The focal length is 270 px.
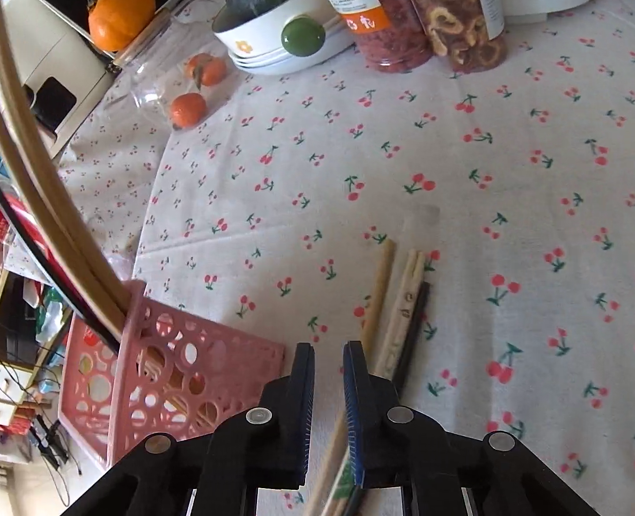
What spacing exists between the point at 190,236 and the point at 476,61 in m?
0.257

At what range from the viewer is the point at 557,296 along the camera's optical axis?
118mm

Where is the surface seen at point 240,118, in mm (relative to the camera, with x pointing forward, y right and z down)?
(290, -75, -135)

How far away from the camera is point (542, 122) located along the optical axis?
145mm

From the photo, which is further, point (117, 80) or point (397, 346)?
point (117, 80)

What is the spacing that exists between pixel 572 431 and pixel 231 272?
0.221 m

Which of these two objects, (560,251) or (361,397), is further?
(560,251)

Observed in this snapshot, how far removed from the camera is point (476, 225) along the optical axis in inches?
5.91

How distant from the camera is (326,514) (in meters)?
0.130

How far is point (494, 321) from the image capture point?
13.1 centimetres

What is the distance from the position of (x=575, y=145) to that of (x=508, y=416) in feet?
0.478

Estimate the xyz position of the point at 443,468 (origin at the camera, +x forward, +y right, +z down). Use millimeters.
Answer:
(53, 25, 43)

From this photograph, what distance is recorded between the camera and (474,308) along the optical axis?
13.8 cm

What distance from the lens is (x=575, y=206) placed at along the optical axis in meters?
0.124

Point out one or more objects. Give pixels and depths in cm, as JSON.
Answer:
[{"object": "pink basket", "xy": [186, 363], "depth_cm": 12.4}, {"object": "loose chopsticks", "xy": [397, 319], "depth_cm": 14.9}]

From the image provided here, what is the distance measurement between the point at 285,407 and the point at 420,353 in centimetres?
8.6

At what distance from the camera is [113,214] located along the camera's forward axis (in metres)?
0.533

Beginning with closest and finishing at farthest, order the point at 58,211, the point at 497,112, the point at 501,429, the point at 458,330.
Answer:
the point at 58,211 → the point at 501,429 → the point at 458,330 → the point at 497,112
